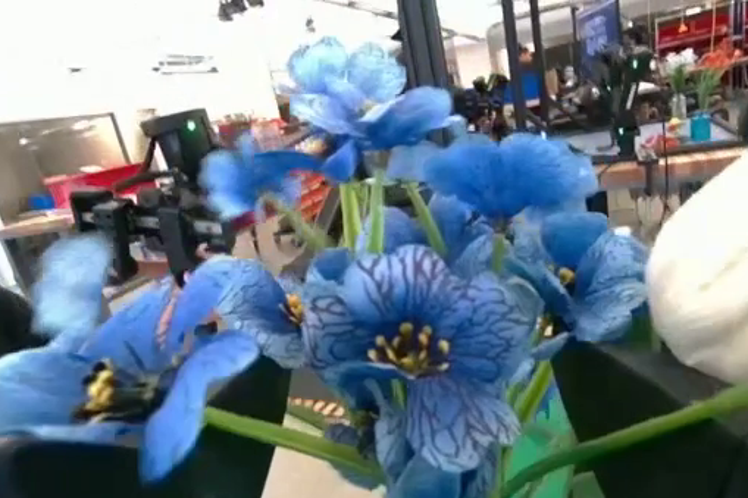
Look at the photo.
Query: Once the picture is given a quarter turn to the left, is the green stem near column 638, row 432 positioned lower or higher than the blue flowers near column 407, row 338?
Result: Higher.
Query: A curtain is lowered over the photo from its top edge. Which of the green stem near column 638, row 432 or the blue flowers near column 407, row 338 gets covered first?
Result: The blue flowers.
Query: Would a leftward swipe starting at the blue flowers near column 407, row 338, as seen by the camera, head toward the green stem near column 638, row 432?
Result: No.
